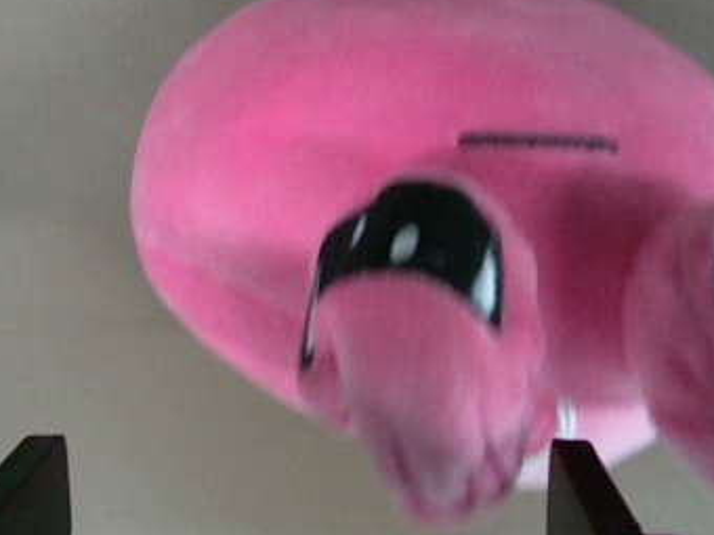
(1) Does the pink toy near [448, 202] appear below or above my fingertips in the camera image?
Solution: above
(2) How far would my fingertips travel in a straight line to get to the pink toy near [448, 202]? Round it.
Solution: 0.06 m
